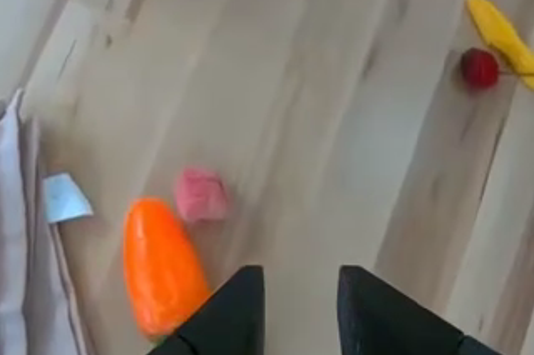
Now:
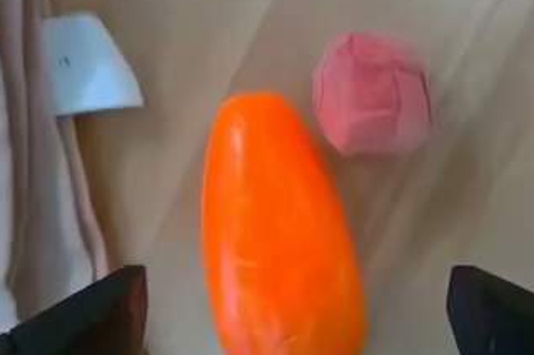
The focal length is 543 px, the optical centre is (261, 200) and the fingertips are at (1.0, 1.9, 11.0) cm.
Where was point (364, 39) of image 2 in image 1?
[190, 169]
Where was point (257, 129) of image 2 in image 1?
[149, 217]
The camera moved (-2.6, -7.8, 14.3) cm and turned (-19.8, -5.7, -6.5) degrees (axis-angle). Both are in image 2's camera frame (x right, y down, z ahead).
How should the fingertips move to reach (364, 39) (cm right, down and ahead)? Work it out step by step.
Match in image 1: (190, 169)
Lens distortion: small
With the camera's turn undone = (190, 169) rotated by (19.8, 5.7, 6.5) degrees = (257, -36)
Disparity in x = 257 - 364 = -107 px
Pixels from centre = 257 - 261 = -4 px
Depth = (focal length · move right - pixels from centre · move ahead) / disparity = (543 · (-2.6) - (-4) · 14.3) / (-107) = (-1411.8 - (-57.2)) / (-107) = -1354.6 / (-107) = 12.7 cm
Right of the camera = (x - centre x) · depth / focal length = (364 - 261) · 12.7 / 543 = 2.4 cm
Down from the camera = (y - centre y) · depth / focal length = (39 - 200) · 12.7 / 543 = -3.8 cm
From the fingertips = (right, down, depth) - fingertips = (2.4, -3.8, 12.7) - (1.0, 1.9, 11.0) = (1.4, -5.7, 1.7) cm
Between the fingers? no
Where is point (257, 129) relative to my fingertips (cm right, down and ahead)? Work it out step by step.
Match in image 1: (149, 217)
Lens distortion: small
With the camera's turn undone = (149, 217) rotated by (19.8, 5.7, 6.5) degrees = (210, 14)
Disparity in y = 14 - 129 = -115 px
Pixels from centre = 14 - 200 = -186 px
Depth = (focal length · move down - pixels from centre · move ahead) / disparity = (543 · (-7.8) - (-186) · 14.3) / (-115) = (-4235.4 - (-2659.8)) / (-115) = -1575.6 / (-115) = 13.7 cm
Right of the camera = (x - centre x) · depth / focal length = (257 - 261) · 13.7 / 543 = -0.1 cm
Down from the camera = (y - centre y) · depth / focal length = (129 - 200) · 13.7 / 543 = -1.8 cm
From the fingertips = (right, down, depth) - fingertips = (-0.1, -1.8, 13.7) - (1.0, 1.9, 11.0) = (-1.1, -3.7, 2.7) cm
Between the fingers? no
